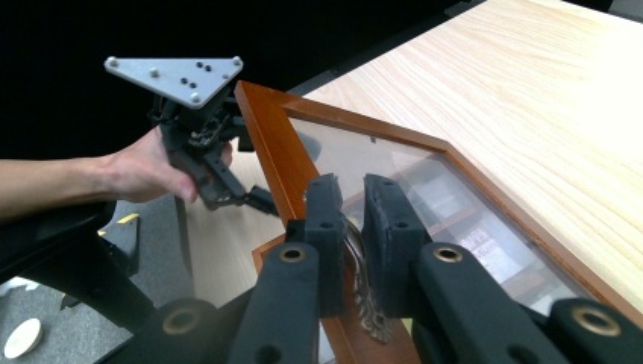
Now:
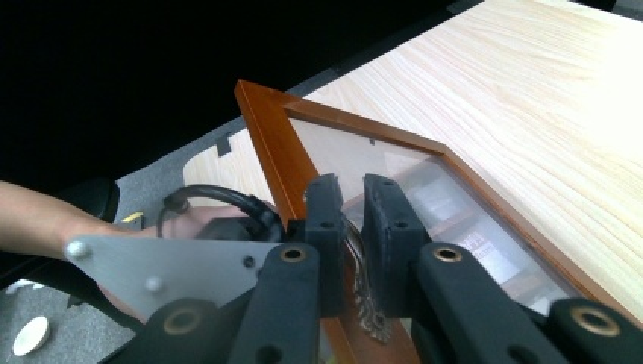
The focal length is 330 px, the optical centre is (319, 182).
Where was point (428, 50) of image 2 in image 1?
[428, 50]
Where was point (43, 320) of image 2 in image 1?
[35, 322]
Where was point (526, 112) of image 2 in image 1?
[527, 112]
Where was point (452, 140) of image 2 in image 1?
[453, 138]
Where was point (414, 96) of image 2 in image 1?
[415, 95]
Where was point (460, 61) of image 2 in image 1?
[460, 61]
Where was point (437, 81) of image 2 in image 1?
[437, 80]
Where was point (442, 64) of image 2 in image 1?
[442, 64]
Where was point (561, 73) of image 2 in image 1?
[561, 73]
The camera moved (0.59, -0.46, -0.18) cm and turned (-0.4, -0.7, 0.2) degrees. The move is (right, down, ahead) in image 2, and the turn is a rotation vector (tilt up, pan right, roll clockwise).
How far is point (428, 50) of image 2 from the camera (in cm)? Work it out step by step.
In image 1: (428, 50)
Lens distortion: small
Corrected for the turn = (428, 50) rotated by (0.4, 0.7, -0.2) degrees = (432, 46)
Parallax in x = 432 - 428 = 4 px, too small to triangulate
Estimated depth: about 48.9 cm
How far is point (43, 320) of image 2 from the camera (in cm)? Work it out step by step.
In image 1: (35, 322)
Lens distortion: small
Corrected for the turn = (35, 322) rotated by (0.4, 0.7, -0.2) degrees = (43, 319)
Parallax in y = 319 - 320 = -1 px, too small to triangulate
Estimated depth: about 141.6 cm
